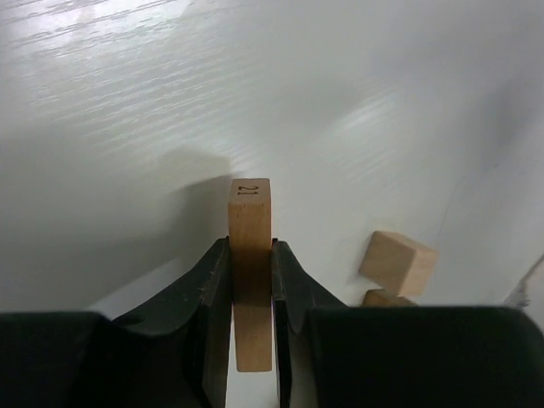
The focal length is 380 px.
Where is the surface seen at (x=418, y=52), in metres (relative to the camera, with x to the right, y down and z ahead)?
(0.077, -0.080, 0.197)

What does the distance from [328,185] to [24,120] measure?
13.0 centimetres

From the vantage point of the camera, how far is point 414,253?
21.0 cm

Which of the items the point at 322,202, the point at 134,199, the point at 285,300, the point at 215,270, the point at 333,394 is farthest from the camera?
the point at 322,202

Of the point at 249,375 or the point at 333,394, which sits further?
the point at 249,375

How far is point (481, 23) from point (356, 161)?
12.3 centimetres

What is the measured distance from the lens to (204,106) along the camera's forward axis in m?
0.133

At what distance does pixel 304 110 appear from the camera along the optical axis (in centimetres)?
16.2

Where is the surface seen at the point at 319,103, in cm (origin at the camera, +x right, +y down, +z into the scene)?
(2.1, -4.4, 16.6)

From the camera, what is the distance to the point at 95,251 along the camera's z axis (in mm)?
126

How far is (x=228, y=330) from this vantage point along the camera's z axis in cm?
11.5

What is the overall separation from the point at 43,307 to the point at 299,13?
0.138m

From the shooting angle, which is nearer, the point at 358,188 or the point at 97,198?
the point at 97,198

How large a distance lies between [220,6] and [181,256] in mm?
92

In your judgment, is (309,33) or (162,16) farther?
(309,33)

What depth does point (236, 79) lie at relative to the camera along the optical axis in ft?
0.448

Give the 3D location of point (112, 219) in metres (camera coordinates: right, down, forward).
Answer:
(-0.054, 0.005, 0.126)

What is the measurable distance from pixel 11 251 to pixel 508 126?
34.0cm

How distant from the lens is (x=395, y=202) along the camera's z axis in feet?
0.770

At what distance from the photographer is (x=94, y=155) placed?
0.115 meters

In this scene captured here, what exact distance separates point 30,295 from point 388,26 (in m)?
0.183

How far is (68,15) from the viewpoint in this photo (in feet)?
0.324

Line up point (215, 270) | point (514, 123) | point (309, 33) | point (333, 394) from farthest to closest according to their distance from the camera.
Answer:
1. point (514, 123)
2. point (309, 33)
3. point (215, 270)
4. point (333, 394)
